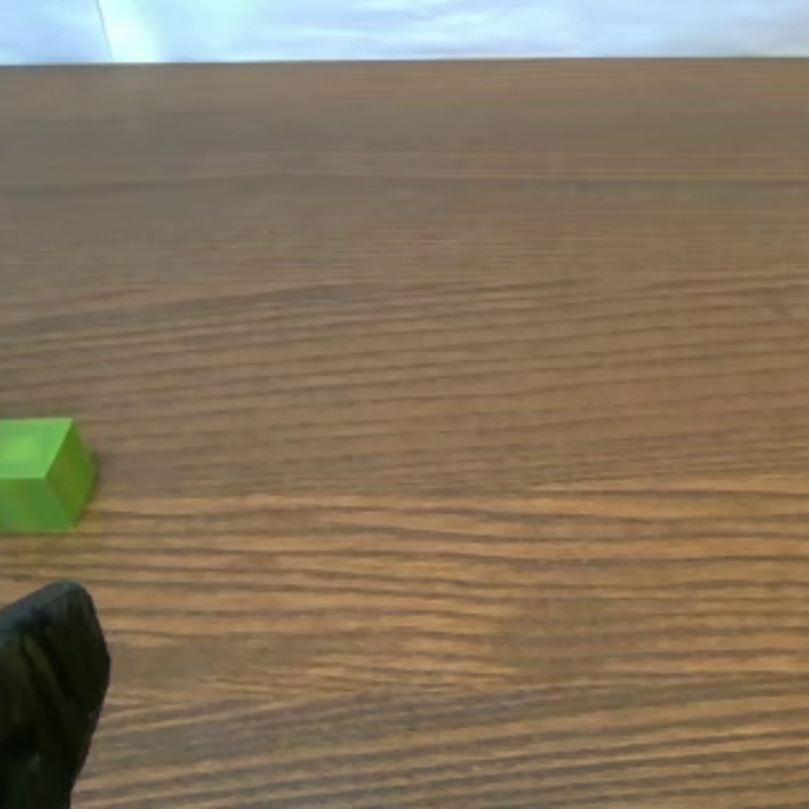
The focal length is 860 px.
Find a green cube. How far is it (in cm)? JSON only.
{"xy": [27, 471], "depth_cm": 26.7}
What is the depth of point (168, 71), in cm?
56.5
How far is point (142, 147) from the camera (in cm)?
48.2
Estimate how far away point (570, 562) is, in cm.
27.0
